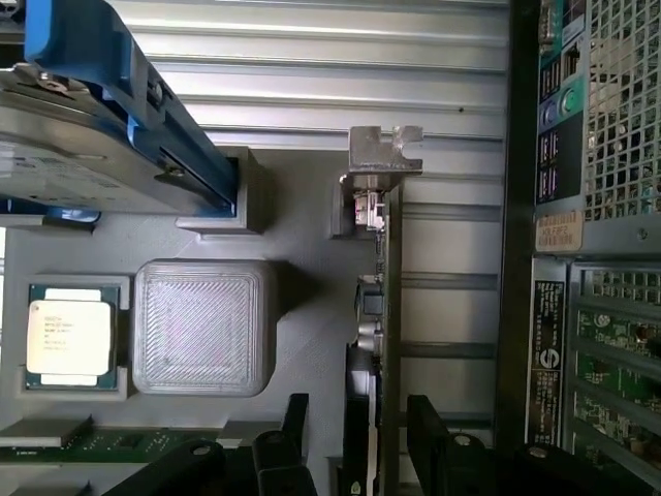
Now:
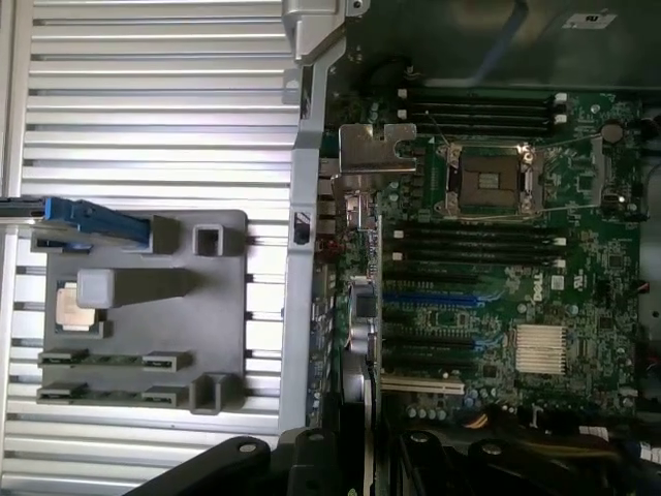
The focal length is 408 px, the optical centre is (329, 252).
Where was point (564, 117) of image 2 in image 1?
out of view
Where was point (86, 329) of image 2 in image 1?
[91, 382]
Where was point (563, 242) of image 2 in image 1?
out of view
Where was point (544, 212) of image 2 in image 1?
out of view
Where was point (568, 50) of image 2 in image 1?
out of view
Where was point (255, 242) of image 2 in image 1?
[417, 214]
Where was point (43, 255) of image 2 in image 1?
[2, 233]
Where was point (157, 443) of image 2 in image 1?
out of view
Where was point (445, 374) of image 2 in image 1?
out of view
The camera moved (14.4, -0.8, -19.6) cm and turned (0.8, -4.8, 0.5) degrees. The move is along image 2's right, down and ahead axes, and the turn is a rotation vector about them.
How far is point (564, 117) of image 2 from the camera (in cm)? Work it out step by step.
Match in image 1: out of view, so can't triangulate
Depth by eye ≈ 36.8 cm
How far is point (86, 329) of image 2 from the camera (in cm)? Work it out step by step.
Match in image 1: (91, 382)
Lens distortion: small
With the camera's turn undone = (91, 382) rotated by (-0.8, 4.8, -0.5) degrees = (135, 384)
Shift in y = 384 - 329 = 55 px
Pixels from centre = 384 - 252 = 132 px
Depth = (focal length · move down - pixels from centre · move ahead) / shift = (408 · (-0.8) - 132 · (-19.6)) / 55 = (-326.4 - (-2587.2)) / 55 = 2260.8 / 55 = 41.1 cm
